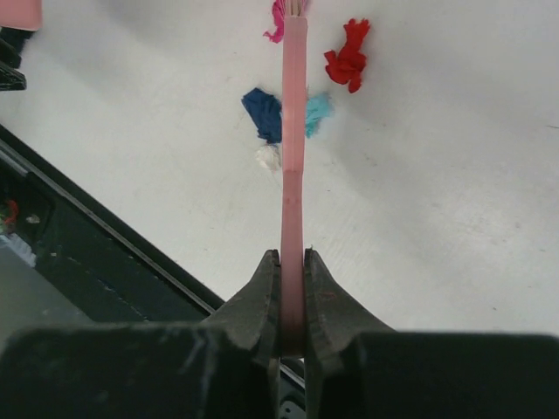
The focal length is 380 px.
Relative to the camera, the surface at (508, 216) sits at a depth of 334 mm.
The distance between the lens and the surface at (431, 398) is 30 mm.
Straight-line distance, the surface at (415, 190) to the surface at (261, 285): 292 mm.
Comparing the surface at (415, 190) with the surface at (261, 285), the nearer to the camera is the surface at (261, 285).
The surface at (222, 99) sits 419 mm from the camera.
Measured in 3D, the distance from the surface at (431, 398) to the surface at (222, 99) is 419 mm.
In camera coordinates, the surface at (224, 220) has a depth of 443 mm.
